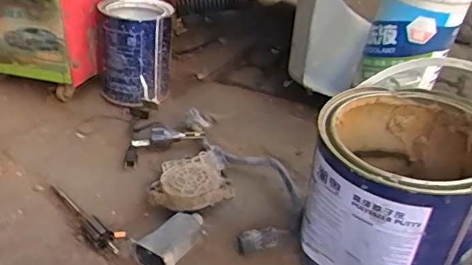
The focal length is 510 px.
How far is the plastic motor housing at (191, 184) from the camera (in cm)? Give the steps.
Edge pixels: (148, 201), (227, 178)
Real size: about 9.4 cm
Apparent size = sqrt((227 - 148)^2 + (201 - 178)^2) = 82 px
Depth = focal length * real size / apparent size = 510 * 9.4 / 82 = 58.5 cm
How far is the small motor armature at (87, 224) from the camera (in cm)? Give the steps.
Edge pixels: (51, 187), (126, 237)
Real size: about 10.1 cm
Apparent size = sqrt((126 - 51)^2 + (237 - 187)^2) = 90 px
Depth = focal length * real size / apparent size = 510 * 10.1 / 90 = 57.2 cm
